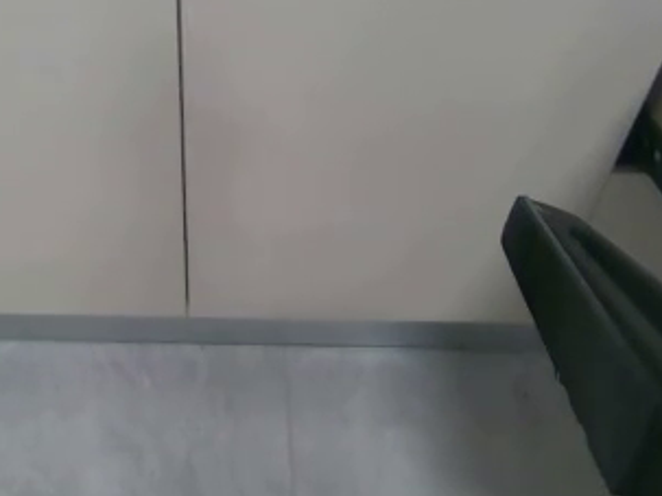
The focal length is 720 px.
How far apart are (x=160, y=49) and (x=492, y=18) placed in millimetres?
276

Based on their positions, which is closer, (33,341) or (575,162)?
(575,162)

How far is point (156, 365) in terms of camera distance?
91.8 centimetres

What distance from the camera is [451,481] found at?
33.69 inches

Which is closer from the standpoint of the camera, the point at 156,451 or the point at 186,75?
the point at 186,75

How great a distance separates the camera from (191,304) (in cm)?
82.5

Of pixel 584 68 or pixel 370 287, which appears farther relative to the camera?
pixel 370 287

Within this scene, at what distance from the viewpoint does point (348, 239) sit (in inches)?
30.61

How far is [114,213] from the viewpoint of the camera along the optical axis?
713 mm

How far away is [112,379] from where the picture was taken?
89.4cm

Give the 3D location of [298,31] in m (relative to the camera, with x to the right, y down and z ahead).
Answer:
(-0.030, -0.181, 0.602)

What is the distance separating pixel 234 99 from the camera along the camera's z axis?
63.9 centimetres

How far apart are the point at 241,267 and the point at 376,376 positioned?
267 mm

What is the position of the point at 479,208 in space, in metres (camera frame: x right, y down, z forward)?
(0.146, -0.040, 0.767)

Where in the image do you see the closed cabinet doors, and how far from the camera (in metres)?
(370, 77), 0.642 metres

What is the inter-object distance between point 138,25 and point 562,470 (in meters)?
0.690

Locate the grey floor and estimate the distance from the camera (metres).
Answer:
(219,446), 0.848 metres

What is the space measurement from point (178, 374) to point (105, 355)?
10.4 centimetres

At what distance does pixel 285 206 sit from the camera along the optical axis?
735 mm
